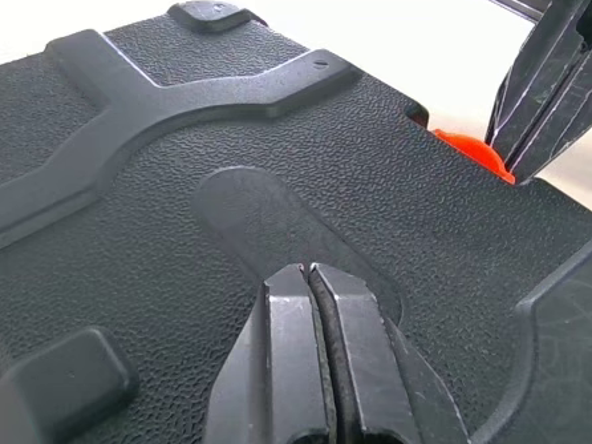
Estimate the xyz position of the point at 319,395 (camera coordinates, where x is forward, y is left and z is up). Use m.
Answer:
(0.062, -0.003, -0.021)

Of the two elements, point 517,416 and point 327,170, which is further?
point 327,170

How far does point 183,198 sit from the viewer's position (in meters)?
0.136

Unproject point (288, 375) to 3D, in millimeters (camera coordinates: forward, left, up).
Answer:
(64, 1, -19)

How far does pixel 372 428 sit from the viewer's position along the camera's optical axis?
0.192 feet

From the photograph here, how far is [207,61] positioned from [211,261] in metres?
0.084

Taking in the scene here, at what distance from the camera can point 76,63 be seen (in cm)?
17.1

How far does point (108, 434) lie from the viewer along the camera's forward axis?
9.5 cm

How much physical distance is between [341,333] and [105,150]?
10.0 centimetres

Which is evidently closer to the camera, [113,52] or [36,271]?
[36,271]

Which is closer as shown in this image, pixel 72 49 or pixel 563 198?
pixel 563 198

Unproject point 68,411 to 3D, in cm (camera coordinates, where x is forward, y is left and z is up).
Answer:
(9.5, 4.3, -3.6)

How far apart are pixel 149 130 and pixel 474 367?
10.5 centimetres

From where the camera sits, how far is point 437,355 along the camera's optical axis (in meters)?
0.108

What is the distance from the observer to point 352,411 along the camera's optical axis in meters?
0.061

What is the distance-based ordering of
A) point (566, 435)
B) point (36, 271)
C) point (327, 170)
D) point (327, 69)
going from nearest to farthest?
point (566, 435), point (36, 271), point (327, 170), point (327, 69)

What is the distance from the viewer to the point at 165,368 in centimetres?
10.4

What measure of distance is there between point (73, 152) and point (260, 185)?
5.4 cm

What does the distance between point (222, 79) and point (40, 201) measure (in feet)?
0.222

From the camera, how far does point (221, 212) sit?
13.2 centimetres

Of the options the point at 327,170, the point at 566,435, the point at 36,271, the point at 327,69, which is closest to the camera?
the point at 566,435

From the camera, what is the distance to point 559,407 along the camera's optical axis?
0.335ft

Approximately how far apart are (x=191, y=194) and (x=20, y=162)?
5.1cm
